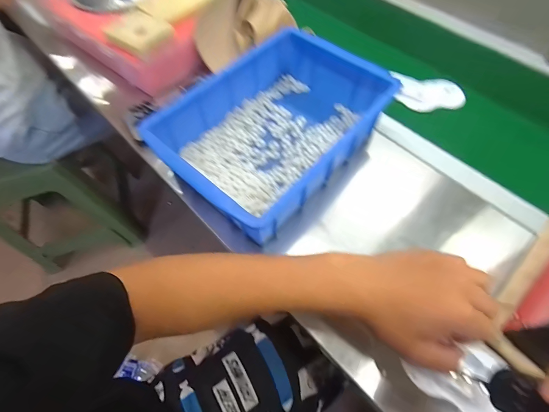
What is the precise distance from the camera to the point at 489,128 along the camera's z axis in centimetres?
51.6

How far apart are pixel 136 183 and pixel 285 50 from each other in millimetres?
1101

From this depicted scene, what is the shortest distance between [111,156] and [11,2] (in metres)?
0.810

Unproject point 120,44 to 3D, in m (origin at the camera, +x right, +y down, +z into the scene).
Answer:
(-0.236, -0.249, 0.438)

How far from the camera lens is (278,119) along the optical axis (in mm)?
457

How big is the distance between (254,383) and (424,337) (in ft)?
0.883

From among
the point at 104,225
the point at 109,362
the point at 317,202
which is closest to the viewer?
the point at 109,362

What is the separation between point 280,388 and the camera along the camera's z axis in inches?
15.50

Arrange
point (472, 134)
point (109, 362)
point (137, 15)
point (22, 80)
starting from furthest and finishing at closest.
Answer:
point (22, 80)
point (472, 134)
point (137, 15)
point (109, 362)

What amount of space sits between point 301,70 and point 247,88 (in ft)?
0.336

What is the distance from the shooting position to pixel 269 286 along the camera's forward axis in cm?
27.8

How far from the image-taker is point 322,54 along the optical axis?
0.436 metres

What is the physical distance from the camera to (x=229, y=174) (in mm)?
403

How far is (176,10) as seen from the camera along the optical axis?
0.491 metres

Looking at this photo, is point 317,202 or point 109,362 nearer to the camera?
point 109,362

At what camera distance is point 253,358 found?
420 mm

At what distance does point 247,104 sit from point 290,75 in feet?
0.335

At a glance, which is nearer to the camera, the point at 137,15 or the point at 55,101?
the point at 137,15

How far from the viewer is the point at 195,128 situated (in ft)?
1.347

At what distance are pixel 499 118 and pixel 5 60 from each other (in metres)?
0.965

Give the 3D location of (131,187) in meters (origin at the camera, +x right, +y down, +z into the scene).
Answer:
(-0.664, -0.087, 1.325)

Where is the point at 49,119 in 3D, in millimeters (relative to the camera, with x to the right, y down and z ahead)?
(-550, -211, 698)

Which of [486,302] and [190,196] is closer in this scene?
[486,302]
